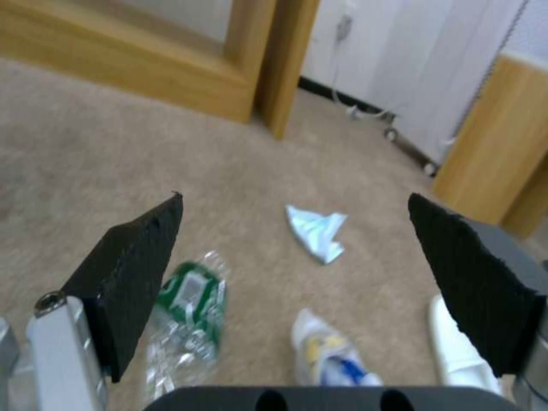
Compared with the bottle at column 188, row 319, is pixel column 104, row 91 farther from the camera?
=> yes
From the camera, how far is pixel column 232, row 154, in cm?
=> Looks like 66.5 centimeters.
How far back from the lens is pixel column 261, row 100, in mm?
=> Its depth is about 953 millimeters.
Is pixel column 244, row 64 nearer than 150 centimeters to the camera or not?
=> yes
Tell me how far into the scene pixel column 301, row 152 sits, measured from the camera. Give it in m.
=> Approximately 0.848 meters.
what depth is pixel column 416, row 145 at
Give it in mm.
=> Depth: 1292 millimeters.
